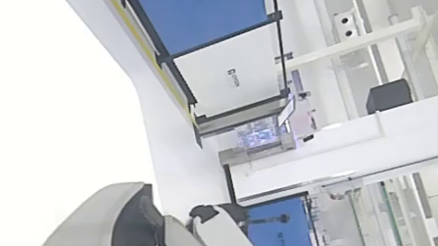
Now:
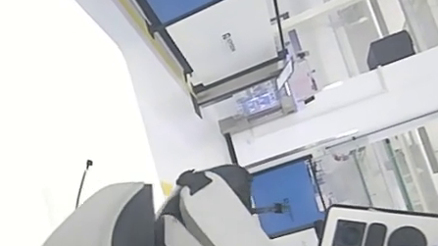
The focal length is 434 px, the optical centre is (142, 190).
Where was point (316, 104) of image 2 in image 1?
[315, 143]
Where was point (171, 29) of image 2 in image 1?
[179, 61]
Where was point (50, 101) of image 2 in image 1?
[65, 132]
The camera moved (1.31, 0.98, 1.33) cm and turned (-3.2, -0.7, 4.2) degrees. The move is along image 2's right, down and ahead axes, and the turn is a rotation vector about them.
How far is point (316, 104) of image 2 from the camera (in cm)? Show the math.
In image 1: (315, 143)
Lens distortion: small
Corrected for the turn = (315, 143) rotated by (3.2, 0.7, -4.2) degrees = (318, 105)
Parallax in x = 318 - 316 = 2 px, too small to triangulate
Depth by eye ~ 313.6 cm
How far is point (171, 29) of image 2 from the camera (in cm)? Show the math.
In image 1: (179, 61)
Lens distortion: small
Corrected for the turn = (179, 61) rotated by (3.2, 0.7, -4.2) degrees = (174, 31)
Parallax in x = 174 - 171 = 3 px, too small to triangulate
Depth by eye ~ 264.5 cm
